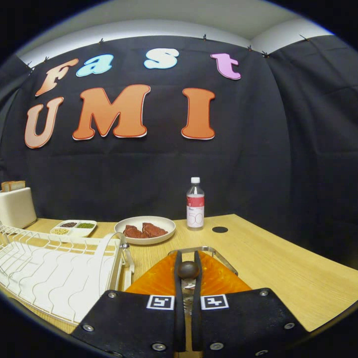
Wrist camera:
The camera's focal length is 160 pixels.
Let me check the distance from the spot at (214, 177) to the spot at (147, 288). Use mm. 659 mm
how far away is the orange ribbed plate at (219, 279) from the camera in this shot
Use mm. 84 mm
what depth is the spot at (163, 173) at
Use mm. 674 mm
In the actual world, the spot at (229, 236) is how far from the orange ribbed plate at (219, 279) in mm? 389 mm
